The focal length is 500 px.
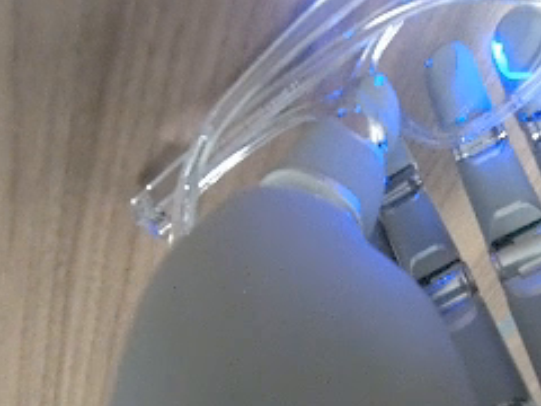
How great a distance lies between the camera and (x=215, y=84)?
0.518 feet

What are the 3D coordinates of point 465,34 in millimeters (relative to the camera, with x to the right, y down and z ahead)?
(62, -48, 156)

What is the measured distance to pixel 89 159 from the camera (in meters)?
0.164

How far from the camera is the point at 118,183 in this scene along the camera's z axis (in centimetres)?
17.1

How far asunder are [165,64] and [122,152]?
2.9cm

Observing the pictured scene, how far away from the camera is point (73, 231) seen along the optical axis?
178mm

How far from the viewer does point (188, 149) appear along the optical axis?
16.6 cm

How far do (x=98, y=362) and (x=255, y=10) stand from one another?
0.146 m

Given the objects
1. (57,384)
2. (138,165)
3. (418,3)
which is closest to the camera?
(418,3)

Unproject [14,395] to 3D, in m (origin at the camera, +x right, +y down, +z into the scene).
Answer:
(-0.101, 0.073, 0.219)

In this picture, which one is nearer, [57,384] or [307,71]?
[307,71]

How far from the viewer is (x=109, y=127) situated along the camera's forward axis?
0.525 feet

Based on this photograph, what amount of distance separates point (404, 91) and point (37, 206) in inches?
4.64

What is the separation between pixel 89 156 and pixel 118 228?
0.088ft

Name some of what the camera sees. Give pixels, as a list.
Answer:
- clear plastic glasses (393,19)

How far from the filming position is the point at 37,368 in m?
0.213

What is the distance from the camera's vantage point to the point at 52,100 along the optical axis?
15.3 centimetres

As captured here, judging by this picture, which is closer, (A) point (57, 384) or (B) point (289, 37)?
(B) point (289, 37)
